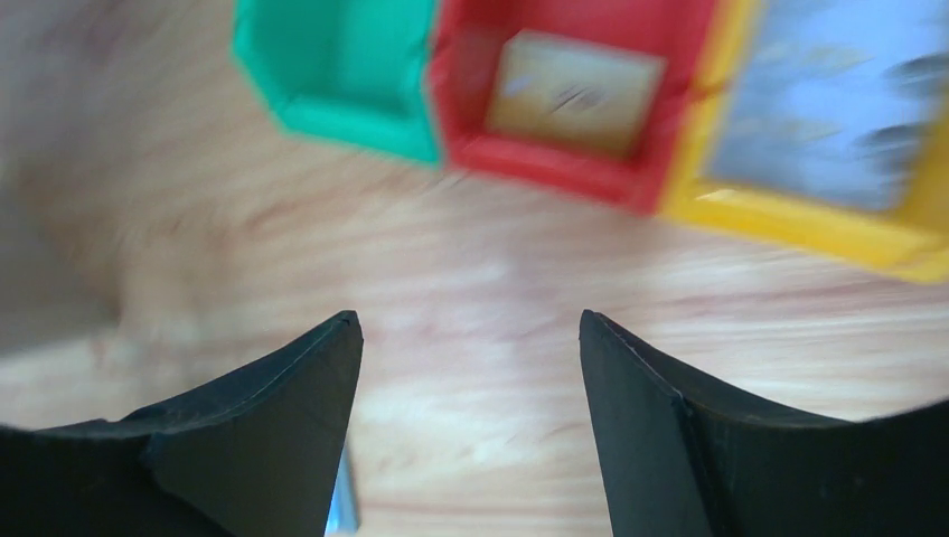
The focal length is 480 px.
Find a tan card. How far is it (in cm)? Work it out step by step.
Position in the image: (576, 76)
Opposite edges: (497, 78), (647, 110)
Span in pixels = √((647 − 497)² + (110 − 78)²) = 153 px
Physical span ≈ 8.9 cm
Depth = focal length × physical span / span in pixels = 480 × 8.9 / 153 = 27.9 cm
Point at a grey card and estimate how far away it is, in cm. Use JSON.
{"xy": [828, 112], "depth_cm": 23.5}
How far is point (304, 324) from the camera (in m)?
0.37
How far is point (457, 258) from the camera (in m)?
0.32
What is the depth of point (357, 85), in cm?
32.4
